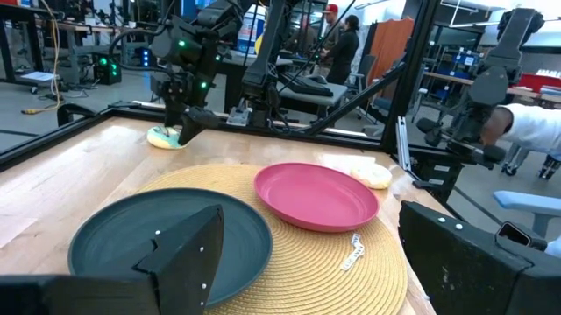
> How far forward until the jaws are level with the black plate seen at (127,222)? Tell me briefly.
18.4 cm.
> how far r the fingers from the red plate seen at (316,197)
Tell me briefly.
Around 37.1 cm to the red plate seen at (316,197).
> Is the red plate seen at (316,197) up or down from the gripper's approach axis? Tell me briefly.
Shift down.
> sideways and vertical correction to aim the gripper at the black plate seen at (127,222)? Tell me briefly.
I'd say 19.0 cm left and 12.3 cm down.
